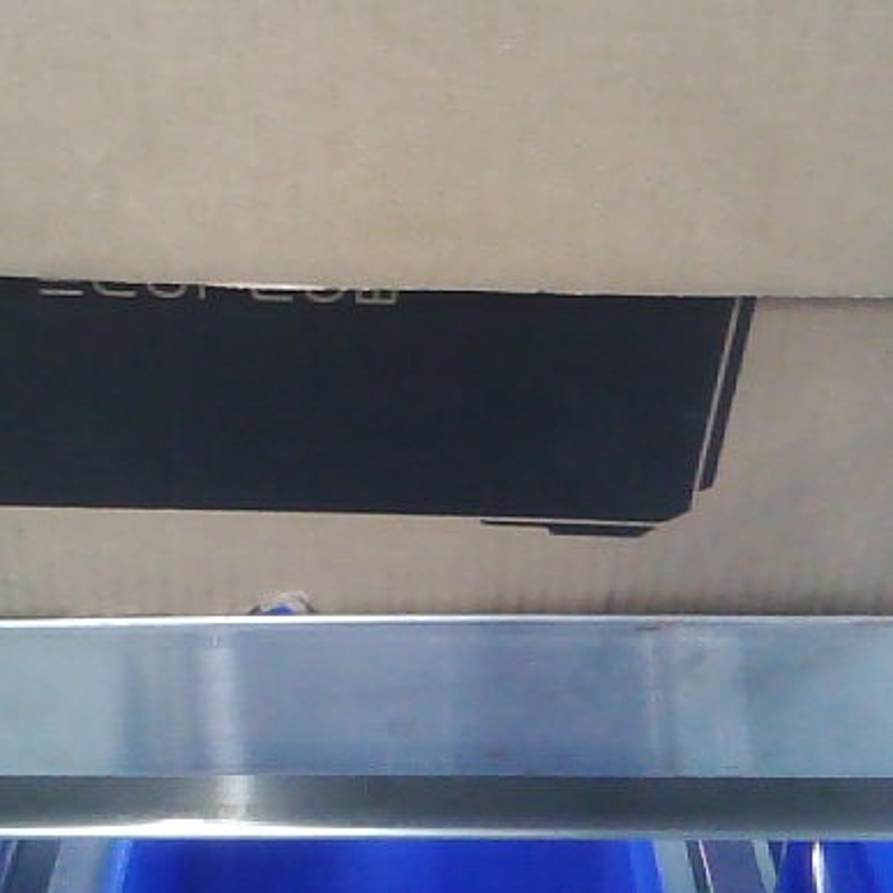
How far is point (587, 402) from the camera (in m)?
0.28
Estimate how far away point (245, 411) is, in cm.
28.4
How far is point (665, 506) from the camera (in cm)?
30.0
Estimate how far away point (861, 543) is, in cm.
30.7
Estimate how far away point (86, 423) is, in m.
0.28
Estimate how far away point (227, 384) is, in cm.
28.0
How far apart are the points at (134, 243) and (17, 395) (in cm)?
6.4
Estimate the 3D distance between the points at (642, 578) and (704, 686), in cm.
4.2
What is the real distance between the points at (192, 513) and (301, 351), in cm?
5.8
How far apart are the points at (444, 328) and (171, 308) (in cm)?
6.5
